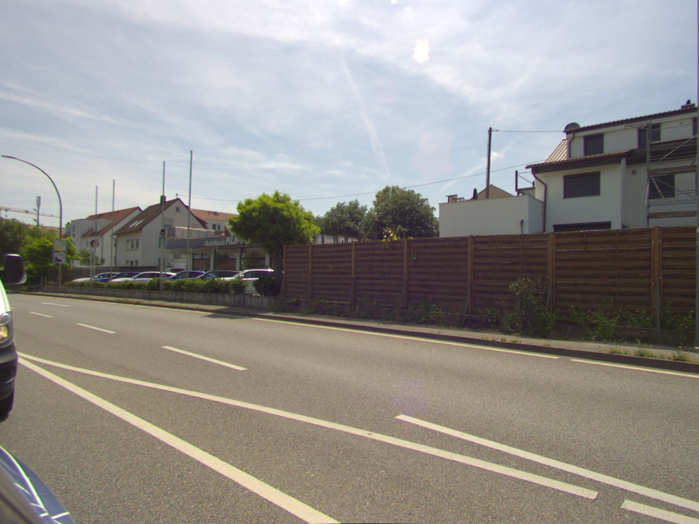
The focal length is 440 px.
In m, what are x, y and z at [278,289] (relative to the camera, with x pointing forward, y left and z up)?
(16.67, 2.68, -1.00)

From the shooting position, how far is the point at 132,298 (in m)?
24.5

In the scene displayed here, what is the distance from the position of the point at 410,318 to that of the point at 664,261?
551 centimetres

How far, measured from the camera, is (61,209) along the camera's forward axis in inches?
1360

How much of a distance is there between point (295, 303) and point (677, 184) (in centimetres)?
1951

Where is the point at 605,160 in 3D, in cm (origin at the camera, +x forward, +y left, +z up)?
(2023, -1223, 472)

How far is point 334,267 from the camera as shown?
524 inches

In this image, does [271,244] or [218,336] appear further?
[271,244]

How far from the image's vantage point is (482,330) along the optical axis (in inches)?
364

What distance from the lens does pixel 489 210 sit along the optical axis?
22.0m

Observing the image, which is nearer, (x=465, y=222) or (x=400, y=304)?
(x=400, y=304)

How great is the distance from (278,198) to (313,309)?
5.22 metres

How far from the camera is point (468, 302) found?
33.0 feet

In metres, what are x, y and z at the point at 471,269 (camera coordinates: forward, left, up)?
(10.19, -2.89, -0.18)

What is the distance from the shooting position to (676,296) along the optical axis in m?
7.46

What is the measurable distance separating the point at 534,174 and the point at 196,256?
33.1m

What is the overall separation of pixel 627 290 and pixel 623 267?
42 cm

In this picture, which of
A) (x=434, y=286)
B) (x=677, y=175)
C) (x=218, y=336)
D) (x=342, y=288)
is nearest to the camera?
(x=218, y=336)

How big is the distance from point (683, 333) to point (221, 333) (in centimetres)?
919

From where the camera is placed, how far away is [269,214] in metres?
16.0

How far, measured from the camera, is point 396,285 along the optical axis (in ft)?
38.5

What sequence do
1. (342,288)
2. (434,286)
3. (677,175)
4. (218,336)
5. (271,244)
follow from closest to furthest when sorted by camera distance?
1. (218,336)
2. (434,286)
3. (342,288)
4. (271,244)
5. (677,175)

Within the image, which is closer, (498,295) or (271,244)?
(498,295)
